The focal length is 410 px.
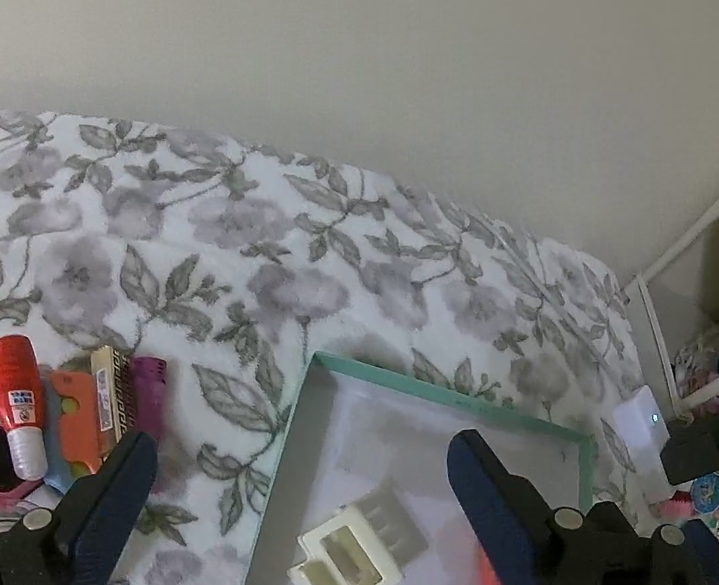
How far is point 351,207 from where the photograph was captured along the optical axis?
347 mm

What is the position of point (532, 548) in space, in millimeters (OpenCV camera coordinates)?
(37, 49, 66)

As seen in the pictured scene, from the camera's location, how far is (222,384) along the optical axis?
22.6cm

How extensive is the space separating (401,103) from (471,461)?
1.071 feet

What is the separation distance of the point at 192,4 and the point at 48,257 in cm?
23.9

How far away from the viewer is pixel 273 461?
0.212m

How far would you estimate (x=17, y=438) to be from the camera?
13.0 centimetres

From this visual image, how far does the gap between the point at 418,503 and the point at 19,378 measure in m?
0.231

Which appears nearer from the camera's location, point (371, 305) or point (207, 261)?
point (207, 261)

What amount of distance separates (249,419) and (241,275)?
0.098 m

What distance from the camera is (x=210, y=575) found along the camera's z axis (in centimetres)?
16.5

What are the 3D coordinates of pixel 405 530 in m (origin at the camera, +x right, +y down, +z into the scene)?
(0.031, 0.137, 0.211)

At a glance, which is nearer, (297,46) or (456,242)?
(297,46)

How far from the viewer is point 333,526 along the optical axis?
17.7 centimetres

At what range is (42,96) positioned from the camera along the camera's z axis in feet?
0.997

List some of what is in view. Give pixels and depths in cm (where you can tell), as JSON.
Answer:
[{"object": "box", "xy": [295, 420]}, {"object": "floral bed", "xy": [31, 210], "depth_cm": 24.0}]

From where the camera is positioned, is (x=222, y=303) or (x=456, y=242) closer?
(x=222, y=303)

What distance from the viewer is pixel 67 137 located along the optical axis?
0.955ft
